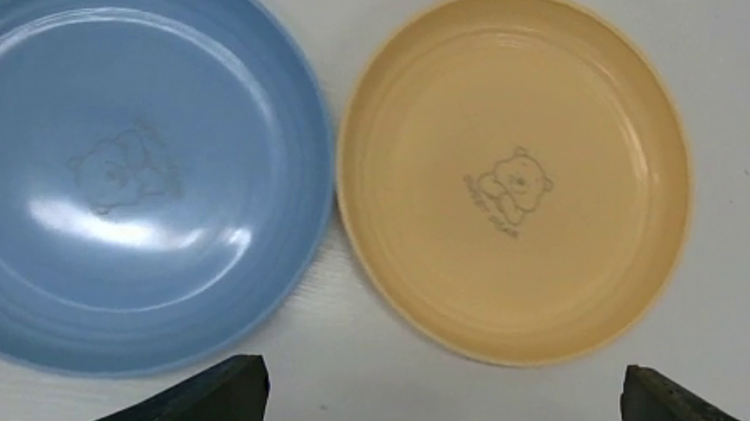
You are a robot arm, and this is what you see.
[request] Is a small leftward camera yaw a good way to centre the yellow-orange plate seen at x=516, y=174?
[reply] no
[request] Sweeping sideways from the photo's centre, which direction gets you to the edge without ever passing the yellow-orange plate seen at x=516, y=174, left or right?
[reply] left
